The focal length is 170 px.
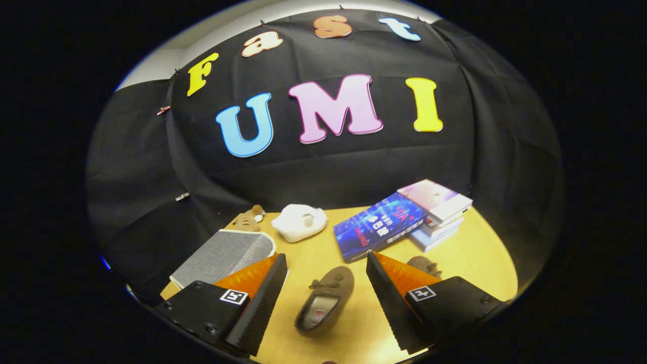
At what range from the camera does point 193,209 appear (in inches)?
35.01

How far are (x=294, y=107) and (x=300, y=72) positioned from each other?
202 millimetres

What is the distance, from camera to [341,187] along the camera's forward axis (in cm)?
78.0

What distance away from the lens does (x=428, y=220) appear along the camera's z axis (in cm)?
42.1

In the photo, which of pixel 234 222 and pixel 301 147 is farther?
pixel 234 222

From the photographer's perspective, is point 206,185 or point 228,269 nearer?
point 228,269

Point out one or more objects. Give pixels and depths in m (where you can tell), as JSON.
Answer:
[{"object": "wooden table", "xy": [469, 252]}, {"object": "small brown toy", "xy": [248, 218], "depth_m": 0.711}, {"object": "brown moccasin shoe", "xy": [324, 300]}, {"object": "grey fabric storage box", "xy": [224, 255], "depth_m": 0.309}, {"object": "blue book", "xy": [376, 227], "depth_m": 0.463}]

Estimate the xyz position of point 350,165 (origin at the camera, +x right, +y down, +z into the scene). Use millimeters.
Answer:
(99, -121, 730)

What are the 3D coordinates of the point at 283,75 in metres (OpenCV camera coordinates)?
(-0.201, -0.590, 0.561)

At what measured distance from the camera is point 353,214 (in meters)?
0.68

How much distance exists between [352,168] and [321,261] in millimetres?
471

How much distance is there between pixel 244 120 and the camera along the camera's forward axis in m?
0.67

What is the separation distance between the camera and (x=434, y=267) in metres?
0.27

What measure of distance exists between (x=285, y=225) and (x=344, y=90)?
0.65m

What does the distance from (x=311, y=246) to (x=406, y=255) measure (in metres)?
0.32

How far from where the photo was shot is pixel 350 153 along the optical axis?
2.326 ft

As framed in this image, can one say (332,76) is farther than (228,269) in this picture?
Yes

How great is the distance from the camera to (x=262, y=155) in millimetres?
753
